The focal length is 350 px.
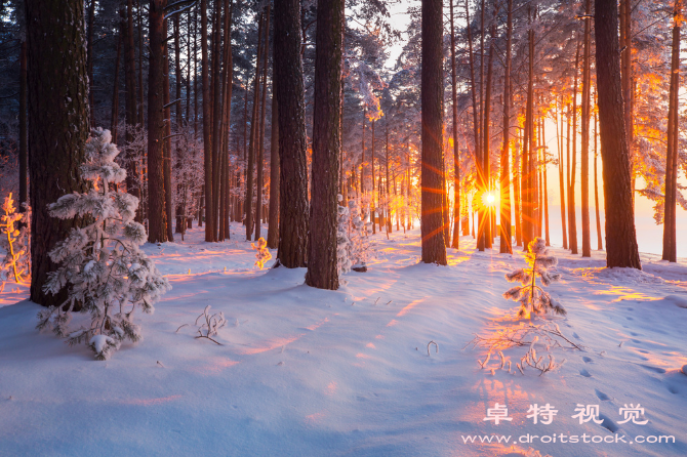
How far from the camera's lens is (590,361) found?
10.3 feet

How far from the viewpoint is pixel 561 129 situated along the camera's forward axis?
21312mm

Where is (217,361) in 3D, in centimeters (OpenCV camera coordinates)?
(-100, 106, 275)

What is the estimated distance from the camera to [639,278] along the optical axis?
797cm

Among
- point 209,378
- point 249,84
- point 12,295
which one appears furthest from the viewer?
point 249,84

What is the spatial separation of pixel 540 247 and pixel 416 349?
220 centimetres

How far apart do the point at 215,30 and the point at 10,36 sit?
12.2 metres

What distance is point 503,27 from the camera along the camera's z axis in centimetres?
1619

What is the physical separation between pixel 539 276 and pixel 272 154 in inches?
465

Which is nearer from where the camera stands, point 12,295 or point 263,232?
point 12,295

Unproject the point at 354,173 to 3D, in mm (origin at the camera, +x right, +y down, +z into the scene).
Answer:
(1055, -5373, 33844)

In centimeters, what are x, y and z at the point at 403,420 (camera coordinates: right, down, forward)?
(40, 127, 229)

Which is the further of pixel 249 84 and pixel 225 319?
pixel 249 84

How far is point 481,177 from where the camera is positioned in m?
16.5

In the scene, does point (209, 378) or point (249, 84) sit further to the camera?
point (249, 84)

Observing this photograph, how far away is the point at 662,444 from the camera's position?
196 centimetres

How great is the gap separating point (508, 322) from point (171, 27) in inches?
933

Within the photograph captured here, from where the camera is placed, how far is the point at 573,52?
1662 centimetres

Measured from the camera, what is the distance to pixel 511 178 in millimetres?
22812

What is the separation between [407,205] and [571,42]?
27.2 m

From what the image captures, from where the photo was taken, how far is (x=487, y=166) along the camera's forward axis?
1548 centimetres

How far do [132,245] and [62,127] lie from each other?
1567 mm

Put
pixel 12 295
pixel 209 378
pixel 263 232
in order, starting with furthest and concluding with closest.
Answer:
1. pixel 263 232
2. pixel 12 295
3. pixel 209 378
